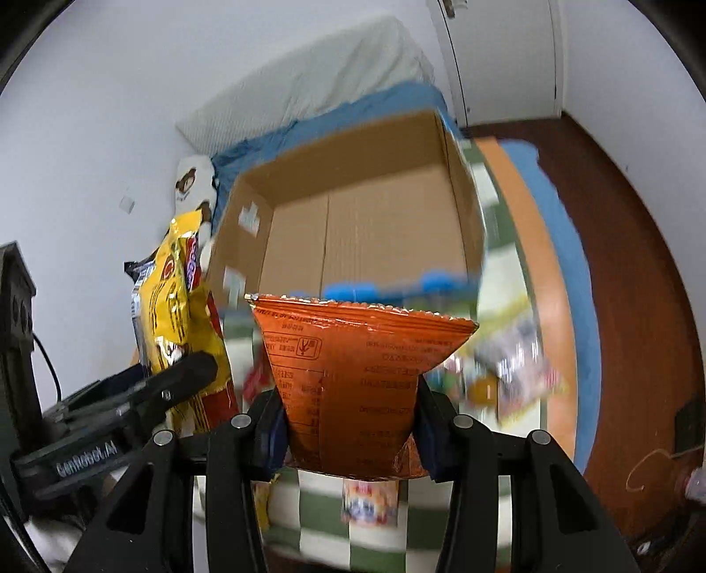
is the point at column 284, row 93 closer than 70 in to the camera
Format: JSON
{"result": true}
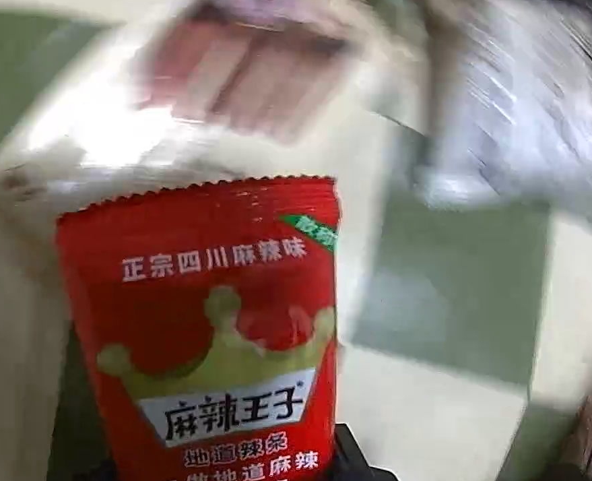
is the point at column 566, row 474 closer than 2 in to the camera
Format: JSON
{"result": false}
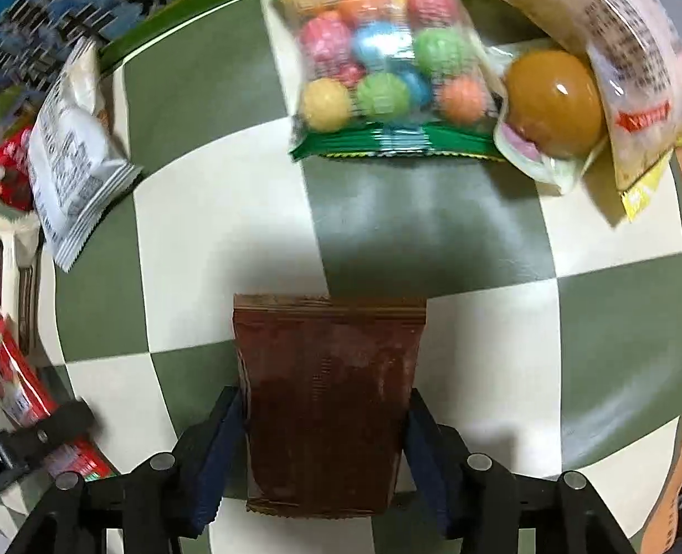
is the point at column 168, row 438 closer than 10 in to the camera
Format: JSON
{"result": true}
